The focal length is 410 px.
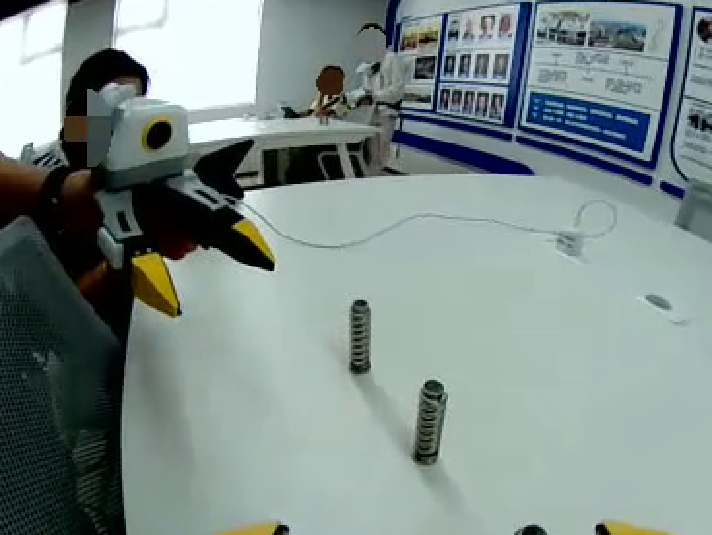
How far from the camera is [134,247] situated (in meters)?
0.25

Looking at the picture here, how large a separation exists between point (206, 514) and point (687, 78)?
8.177ft

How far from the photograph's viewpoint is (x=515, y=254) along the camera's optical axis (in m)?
0.54

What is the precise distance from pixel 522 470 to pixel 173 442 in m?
0.23

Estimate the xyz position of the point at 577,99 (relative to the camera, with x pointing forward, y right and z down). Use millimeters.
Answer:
(2244, 1355, -1167)

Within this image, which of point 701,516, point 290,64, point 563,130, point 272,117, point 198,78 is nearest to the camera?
point 701,516

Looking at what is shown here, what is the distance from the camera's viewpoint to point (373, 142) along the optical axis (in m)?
2.58

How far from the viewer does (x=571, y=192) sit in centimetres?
99.6

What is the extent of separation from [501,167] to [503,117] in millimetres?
420

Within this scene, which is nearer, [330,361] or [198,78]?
[330,361]

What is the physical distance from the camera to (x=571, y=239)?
21.22 inches

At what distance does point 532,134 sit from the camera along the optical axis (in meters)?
2.70

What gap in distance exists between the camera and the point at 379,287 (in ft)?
1.45

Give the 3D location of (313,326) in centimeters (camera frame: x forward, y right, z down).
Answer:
(37.0, -3.9, 5.3)

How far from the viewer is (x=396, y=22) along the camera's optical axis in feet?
14.08

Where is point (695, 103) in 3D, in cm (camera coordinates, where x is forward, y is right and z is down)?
(147.4, 166.7, -97.6)

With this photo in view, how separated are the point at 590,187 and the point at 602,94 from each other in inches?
24.85

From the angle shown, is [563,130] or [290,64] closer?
[563,130]

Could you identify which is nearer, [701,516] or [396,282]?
[701,516]

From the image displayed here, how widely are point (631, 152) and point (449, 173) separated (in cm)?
195.0

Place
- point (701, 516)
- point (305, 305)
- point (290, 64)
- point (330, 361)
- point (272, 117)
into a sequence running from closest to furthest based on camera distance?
point (701, 516)
point (330, 361)
point (305, 305)
point (272, 117)
point (290, 64)

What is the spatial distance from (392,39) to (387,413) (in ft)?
16.65

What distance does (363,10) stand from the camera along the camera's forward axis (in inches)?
170.03
